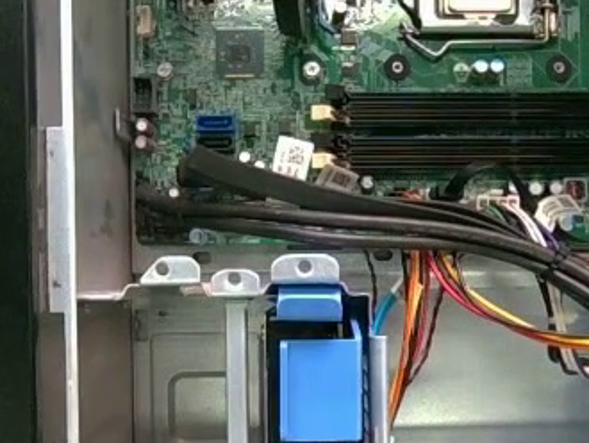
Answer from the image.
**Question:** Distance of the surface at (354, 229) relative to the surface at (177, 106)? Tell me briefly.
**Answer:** The direct distance between the surface at (177, 106) and the surface at (354, 229) works out to 120mm.

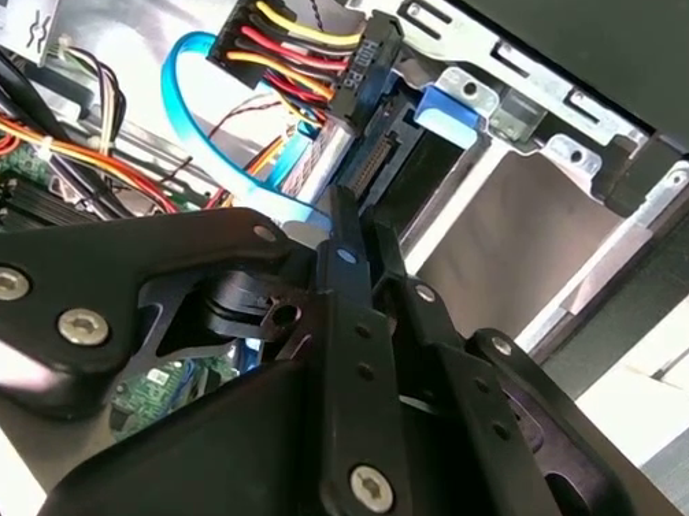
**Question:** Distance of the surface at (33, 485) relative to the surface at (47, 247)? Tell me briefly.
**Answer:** The direct distance between the surface at (47, 247) and the surface at (33, 485) works out to 34mm.

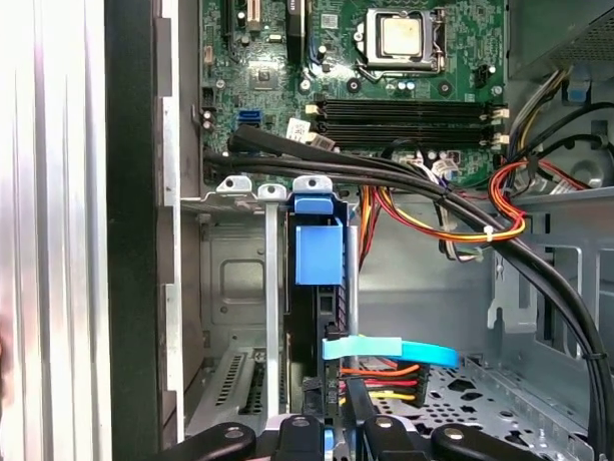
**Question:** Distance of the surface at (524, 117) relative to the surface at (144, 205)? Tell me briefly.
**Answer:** The direct distance between the surface at (144, 205) and the surface at (524, 117) works out to 301mm.

